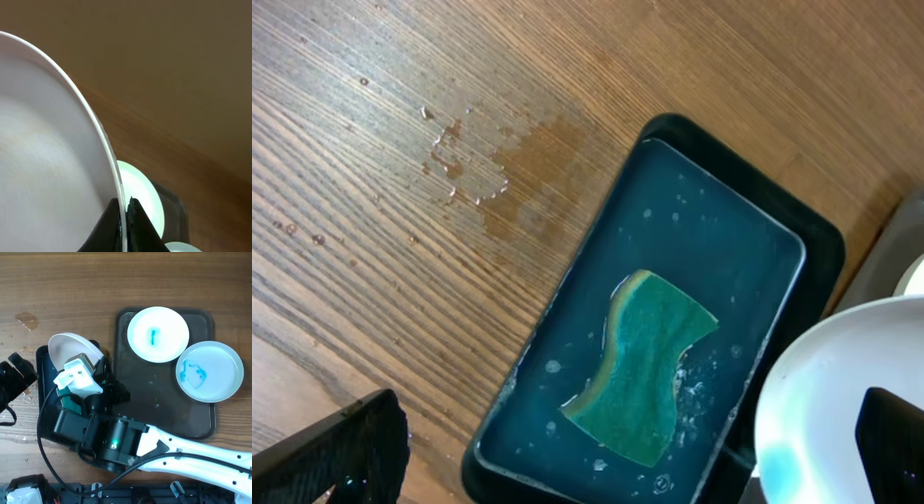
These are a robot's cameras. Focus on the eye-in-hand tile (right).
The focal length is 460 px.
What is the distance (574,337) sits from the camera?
315mm

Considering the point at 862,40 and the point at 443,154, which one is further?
the point at 862,40

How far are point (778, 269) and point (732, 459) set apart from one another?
14.8 cm

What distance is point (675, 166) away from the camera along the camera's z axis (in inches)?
13.05

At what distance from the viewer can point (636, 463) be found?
0.32 m

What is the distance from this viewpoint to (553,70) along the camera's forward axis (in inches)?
12.44

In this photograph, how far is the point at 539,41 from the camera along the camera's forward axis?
31.4 centimetres

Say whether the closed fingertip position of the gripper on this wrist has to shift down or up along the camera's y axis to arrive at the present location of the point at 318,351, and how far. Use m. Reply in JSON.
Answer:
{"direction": "down", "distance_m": 0.025}

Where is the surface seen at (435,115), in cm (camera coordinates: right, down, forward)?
(-9.6, -8.7, 29.8)

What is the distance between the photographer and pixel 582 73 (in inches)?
12.62

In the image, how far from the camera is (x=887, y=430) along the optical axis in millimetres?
79

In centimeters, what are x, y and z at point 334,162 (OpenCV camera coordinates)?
(-15.1, -5.3, 28.5)

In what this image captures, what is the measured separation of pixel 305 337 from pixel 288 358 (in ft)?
0.04

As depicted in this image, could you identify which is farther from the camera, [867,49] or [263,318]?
[867,49]

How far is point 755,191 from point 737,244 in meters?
0.04

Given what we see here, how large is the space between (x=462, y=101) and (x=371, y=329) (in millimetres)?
154

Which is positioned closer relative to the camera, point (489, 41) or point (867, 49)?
point (489, 41)

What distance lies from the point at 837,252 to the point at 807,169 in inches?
2.94

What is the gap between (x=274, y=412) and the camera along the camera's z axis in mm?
278

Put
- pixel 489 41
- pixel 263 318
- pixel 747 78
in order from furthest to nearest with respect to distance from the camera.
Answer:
pixel 747 78
pixel 489 41
pixel 263 318

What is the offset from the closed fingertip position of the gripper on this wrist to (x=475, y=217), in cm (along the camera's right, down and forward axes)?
(-8.0, -5.6, 20.8)

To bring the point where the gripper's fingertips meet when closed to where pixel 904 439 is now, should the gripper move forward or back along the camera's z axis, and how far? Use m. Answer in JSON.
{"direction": "back", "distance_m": 0.021}

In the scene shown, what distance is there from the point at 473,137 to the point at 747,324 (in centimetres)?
24.0

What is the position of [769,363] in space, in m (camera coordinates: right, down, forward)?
(0.141, 0.087, 0.342)

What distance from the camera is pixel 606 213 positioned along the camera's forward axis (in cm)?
32.0

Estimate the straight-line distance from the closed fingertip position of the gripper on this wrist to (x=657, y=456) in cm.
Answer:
26.4

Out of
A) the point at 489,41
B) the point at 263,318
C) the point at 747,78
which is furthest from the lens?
the point at 747,78
